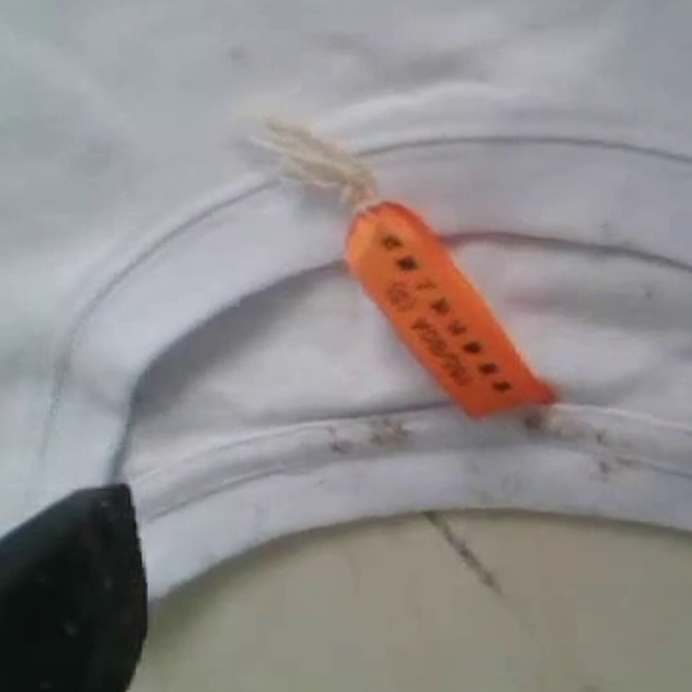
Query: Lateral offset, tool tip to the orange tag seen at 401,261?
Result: About 1.5 centimetres to the left, I think.
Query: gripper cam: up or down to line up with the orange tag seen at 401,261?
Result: Looks like up.
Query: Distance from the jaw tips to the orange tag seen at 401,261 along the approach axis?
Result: About 4.8 centimetres.
